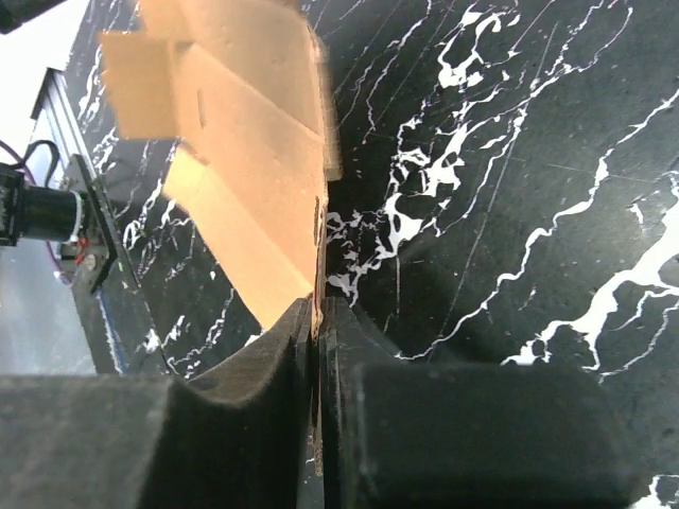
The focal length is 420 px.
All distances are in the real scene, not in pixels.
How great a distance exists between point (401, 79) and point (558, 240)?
125 mm

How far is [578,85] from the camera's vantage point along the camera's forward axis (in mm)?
178

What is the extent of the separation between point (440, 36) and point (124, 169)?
0.371 m

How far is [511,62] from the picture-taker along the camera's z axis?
197 millimetres

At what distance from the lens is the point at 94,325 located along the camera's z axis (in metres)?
0.467

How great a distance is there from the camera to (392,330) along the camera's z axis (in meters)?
0.225

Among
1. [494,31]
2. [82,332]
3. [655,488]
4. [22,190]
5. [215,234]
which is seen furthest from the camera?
[82,332]

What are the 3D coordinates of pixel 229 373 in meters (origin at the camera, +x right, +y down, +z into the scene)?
(-0.022, 0.023, 0.081)

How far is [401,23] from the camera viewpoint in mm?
239

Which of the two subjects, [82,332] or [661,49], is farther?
[82,332]

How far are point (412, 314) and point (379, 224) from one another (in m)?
0.054

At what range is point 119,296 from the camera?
1.449 feet

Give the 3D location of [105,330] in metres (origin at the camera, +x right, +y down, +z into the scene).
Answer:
(-0.254, 0.078, 0.448)

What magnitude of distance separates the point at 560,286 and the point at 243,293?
20.8 centimetres

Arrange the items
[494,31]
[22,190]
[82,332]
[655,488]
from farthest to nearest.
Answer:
1. [82,332]
2. [22,190]
3. [494,31]
4. [655,488]

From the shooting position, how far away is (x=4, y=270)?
0.734 meters

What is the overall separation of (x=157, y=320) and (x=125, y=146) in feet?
0.683

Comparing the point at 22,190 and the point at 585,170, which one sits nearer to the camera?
the point at 585,170

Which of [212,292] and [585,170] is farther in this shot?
[212,292]

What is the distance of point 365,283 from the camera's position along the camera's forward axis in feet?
0.784

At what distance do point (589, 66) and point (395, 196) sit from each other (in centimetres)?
10.6

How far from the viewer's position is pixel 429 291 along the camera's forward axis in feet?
0.701

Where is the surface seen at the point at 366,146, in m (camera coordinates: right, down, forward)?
(0.016, -0.066, 0.247)
